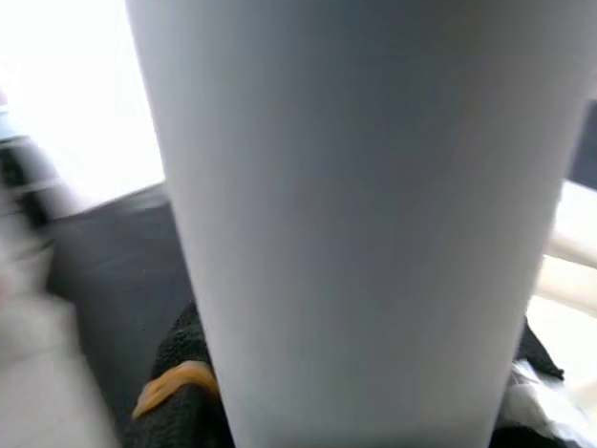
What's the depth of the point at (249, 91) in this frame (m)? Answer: 0.040 m.
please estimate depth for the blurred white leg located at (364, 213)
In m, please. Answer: 0.043 m.
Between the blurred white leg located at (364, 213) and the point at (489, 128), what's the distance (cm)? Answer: 1.6 cm.
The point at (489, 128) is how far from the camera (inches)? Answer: 1.6 in.
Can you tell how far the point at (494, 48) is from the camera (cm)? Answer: 3.7 cm.
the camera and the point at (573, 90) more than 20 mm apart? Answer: Yes.
